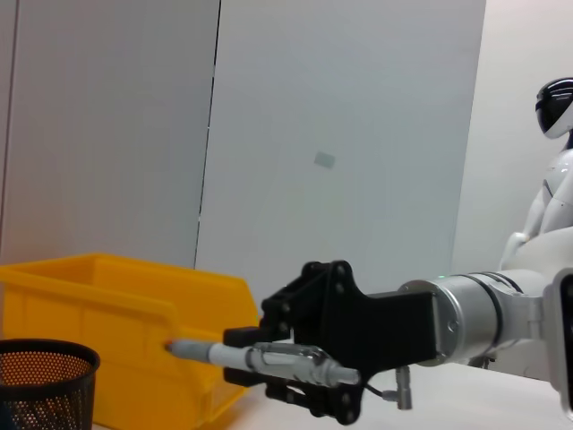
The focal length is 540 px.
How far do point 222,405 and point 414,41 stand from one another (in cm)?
57.8

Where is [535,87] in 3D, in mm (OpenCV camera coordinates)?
(1036, -530, 2241)

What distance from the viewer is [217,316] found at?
0.555 m

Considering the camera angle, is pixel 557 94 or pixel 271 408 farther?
pixel 557 94

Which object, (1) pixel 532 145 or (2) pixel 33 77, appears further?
(1) pixel 532 145

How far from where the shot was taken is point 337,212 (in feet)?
2.730

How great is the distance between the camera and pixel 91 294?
17.66 inches

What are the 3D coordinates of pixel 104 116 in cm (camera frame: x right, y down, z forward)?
(-20.3, -11.5, 62.9)

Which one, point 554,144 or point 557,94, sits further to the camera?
point 554,144

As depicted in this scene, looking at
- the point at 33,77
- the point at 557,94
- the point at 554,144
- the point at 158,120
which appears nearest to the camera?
the point at 33,77

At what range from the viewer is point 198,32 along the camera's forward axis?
0.805 meters

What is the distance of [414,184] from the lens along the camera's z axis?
80.0cm

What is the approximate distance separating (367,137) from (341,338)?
21.46 inches

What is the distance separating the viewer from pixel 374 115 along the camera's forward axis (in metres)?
0.808

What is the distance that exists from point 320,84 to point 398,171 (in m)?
0.176

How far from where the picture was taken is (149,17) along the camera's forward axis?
2.253 ft

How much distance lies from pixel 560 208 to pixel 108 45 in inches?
61.58

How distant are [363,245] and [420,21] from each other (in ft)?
1.097

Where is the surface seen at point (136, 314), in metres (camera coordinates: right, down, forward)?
(-0.115, 0.078, 0.436)

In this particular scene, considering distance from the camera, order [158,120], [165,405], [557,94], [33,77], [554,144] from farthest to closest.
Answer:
[554,144]
[557,94]
[158,120]
[33,77]
[165,405]

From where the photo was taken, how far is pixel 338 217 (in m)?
0.832

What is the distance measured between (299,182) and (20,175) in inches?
16.66

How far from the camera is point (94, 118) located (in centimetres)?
61.4
